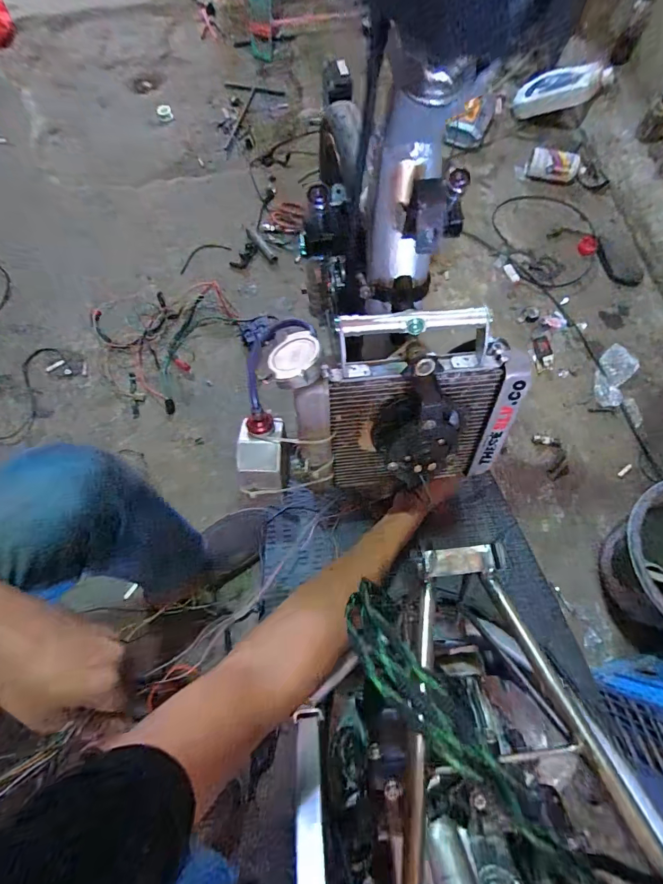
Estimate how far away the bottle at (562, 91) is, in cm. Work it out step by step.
Edges: (511, 104), (613, 77)
Physical size: about 29.6 cm
Size in pixels = sqrt((613 - 511)^2 + (104 - 77)^2) = 106 px
Focal length: about 410 px
Depth = focal length * physical size / size in pixels = 410 * 29.6 / 106 = 114.5 cm
